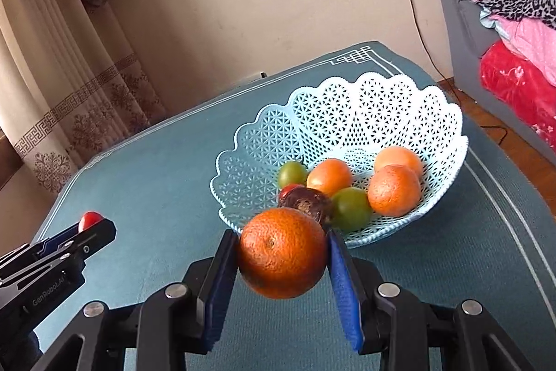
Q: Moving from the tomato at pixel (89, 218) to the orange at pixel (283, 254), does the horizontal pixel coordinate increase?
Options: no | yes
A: yes
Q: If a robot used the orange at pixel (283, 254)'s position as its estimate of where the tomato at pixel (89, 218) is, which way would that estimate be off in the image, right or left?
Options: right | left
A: right
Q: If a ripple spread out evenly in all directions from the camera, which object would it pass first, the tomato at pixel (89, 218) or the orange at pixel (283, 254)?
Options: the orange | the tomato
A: the orange
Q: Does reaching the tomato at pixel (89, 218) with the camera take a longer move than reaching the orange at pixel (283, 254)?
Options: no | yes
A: yes
